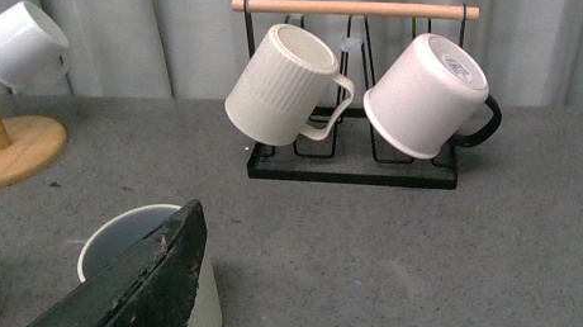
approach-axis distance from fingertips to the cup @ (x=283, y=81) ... 33.4 centimeters.
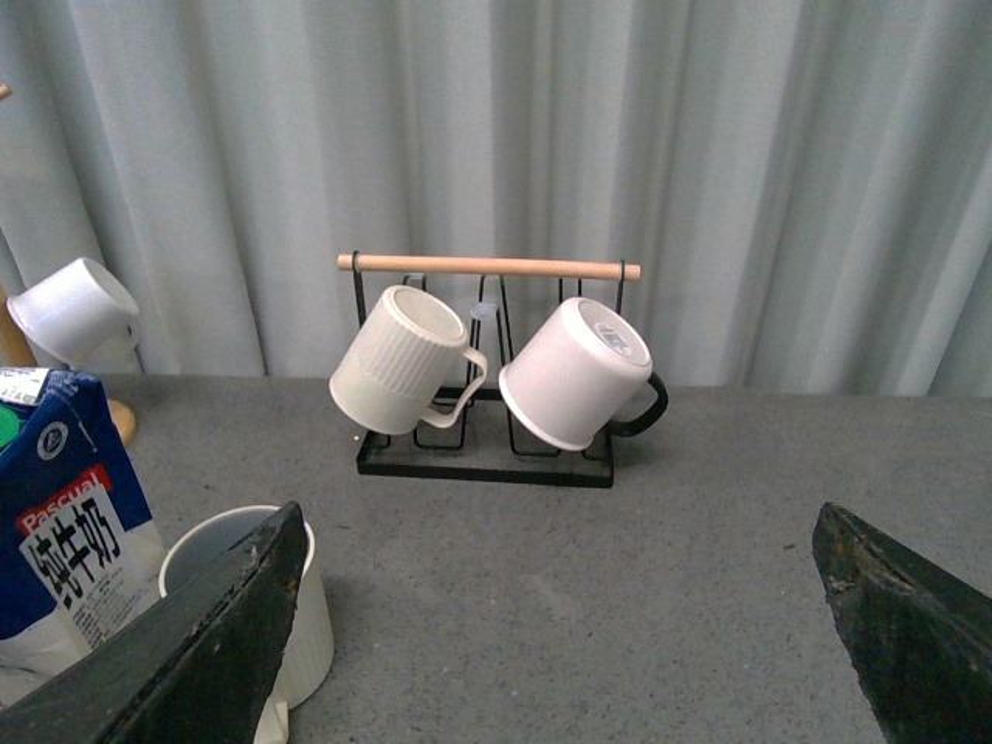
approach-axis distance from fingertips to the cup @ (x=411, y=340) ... 33.4 centimeters.
